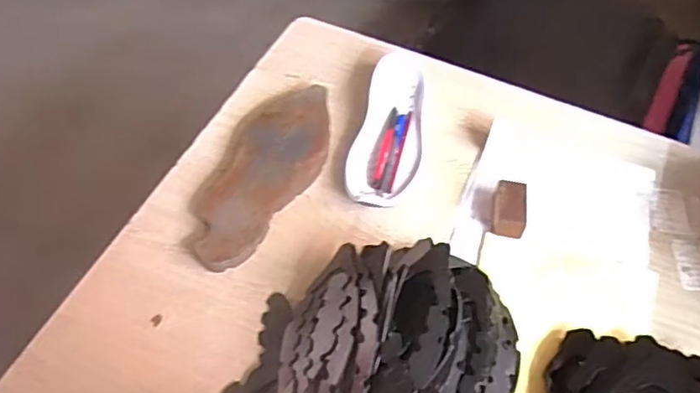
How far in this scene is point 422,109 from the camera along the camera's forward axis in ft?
2.641

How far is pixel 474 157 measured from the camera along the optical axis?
0.787m

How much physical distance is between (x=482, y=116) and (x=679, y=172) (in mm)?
280

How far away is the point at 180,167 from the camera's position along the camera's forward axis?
0.762 m

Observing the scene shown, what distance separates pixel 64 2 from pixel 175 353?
71.70 inches

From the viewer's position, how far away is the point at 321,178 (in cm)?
75.0

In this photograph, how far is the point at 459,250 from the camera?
0.691 meters

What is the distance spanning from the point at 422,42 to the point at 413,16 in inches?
3.34

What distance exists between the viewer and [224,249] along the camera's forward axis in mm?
680

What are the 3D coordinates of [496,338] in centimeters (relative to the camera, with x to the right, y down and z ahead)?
(15.1, 14.6, 59.2)

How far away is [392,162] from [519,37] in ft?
3.546

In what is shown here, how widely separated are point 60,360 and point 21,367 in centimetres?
3.5

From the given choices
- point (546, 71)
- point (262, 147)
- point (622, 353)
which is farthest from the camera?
point (546, 71)

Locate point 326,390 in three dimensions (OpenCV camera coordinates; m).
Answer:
(-0.021, 0.183, 0.550)

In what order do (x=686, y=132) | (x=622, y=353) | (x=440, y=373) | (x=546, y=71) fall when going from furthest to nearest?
(x=546, y=71) → (x=686, y=132) → (x=622, y=353) → (x=440, y=373)

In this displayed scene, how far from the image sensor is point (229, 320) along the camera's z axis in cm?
64.9

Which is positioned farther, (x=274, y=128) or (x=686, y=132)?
(x=686, y=132)

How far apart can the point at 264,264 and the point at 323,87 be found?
0.911 ft

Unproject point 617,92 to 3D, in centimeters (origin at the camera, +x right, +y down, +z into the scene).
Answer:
(74.1, -28.9, 156.6)

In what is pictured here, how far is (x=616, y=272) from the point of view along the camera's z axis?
2.227ft

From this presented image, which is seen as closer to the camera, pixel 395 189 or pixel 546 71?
pixel 395 189

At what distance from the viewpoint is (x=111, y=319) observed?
64.3cm

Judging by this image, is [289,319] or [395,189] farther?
[395,189]
